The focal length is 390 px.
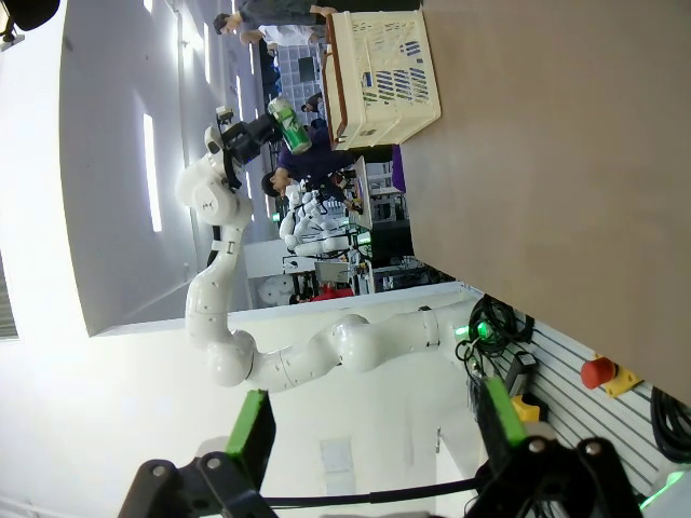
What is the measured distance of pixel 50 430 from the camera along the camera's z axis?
1160 mm

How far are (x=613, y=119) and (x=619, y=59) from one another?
2.38 inches

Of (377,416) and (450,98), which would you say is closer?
(450,98)

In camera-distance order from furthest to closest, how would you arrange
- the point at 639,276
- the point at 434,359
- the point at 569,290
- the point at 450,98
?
the point at 434,359 > the point at 450,98 > the point at 569,290 > the point at 639,276

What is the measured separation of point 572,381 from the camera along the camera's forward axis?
53.6 centimetres

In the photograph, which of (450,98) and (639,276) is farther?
(450,98)

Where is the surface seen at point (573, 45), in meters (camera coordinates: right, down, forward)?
(0.250, -0.238, 0.314)

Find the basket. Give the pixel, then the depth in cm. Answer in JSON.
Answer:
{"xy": [383, 70], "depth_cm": 65.5}

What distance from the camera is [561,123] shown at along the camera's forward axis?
0.380m

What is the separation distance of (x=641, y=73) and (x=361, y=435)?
3.589ft

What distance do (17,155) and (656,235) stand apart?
6.455 feet

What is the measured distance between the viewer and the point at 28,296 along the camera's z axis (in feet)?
3.890

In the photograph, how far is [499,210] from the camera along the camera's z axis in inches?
22.71

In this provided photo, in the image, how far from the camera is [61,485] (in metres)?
1.166

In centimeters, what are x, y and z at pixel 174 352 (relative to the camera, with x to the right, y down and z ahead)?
(-50.2, 25.1, 113.3)

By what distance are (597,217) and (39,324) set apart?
1641 millimetres

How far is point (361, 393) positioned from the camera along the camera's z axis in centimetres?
108.7

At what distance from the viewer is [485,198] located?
0.615 metres
